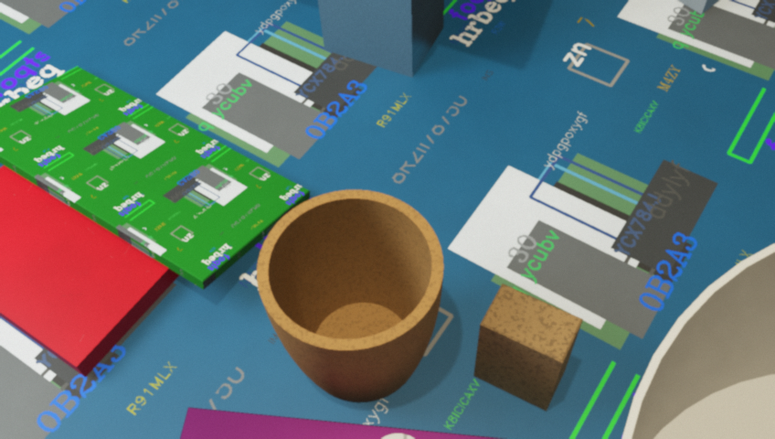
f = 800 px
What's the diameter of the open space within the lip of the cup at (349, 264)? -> 66 mm
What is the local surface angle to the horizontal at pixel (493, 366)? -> 90 deg
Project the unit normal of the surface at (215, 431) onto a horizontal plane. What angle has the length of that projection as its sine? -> 0 deg
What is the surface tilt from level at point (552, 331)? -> 0 deg
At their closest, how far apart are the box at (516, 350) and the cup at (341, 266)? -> 18 mm
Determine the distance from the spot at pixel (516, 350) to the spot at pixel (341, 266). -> 93 mm
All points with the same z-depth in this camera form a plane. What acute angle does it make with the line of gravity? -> 55 deg
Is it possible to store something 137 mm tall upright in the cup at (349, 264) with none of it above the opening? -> no
